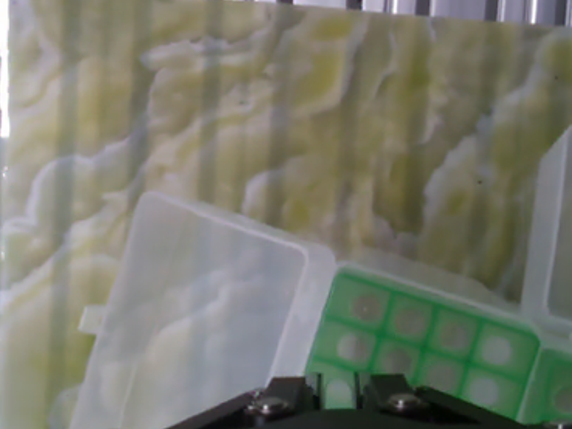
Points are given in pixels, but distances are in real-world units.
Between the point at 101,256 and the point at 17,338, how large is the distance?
0.222 feet

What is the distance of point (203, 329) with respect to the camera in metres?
0.412

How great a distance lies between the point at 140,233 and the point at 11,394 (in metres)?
0.120

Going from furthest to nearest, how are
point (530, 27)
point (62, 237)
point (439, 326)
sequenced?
point (62, 237) → point (530, 27) → point (439, 326)

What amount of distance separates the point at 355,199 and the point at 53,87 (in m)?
0.183

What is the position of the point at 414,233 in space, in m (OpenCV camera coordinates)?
(0.075, 0.011, 0.402)

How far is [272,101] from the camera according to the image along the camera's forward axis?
40.1 cm

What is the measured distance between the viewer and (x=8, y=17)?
0.408 metres

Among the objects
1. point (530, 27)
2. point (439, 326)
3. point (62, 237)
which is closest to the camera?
point (439, 326)

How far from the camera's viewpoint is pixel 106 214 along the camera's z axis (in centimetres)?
41.3

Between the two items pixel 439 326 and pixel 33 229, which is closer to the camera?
pixel 439 326

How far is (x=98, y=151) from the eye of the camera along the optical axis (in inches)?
16.16

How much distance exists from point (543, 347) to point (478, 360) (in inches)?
1.06

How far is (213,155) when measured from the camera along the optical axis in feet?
1.332

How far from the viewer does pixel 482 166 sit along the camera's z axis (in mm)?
396

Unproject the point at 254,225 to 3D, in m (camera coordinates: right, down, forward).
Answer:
(-0.018, 0.006, 0.407)

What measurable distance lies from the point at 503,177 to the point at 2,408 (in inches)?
12.55

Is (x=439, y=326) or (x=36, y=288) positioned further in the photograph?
(x=36, y=288)

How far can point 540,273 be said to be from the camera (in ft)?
1.297

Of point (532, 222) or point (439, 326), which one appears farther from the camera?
point (532, 222)

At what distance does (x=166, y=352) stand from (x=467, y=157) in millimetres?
207

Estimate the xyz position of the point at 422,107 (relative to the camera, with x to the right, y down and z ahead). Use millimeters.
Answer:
(78, -62, 395)

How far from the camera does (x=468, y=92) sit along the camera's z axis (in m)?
0.393
